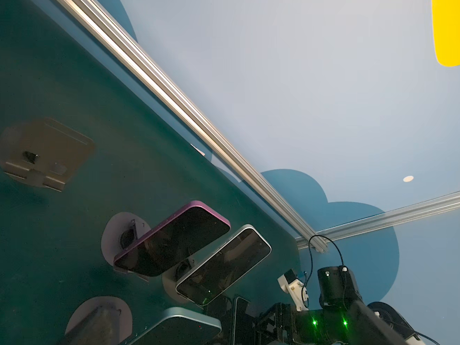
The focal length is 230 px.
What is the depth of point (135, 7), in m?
0.37
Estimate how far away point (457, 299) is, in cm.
60.9
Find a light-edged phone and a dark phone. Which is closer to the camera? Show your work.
Light-edged phone: pixel (211, 277), depth ~ 34.1 cm
Dark phone: pixel (195, 224), depth ~ 26.8 cm
Compare the depths: 26.8 < 34.1
Closer: dark phone
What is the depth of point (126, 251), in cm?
28.2
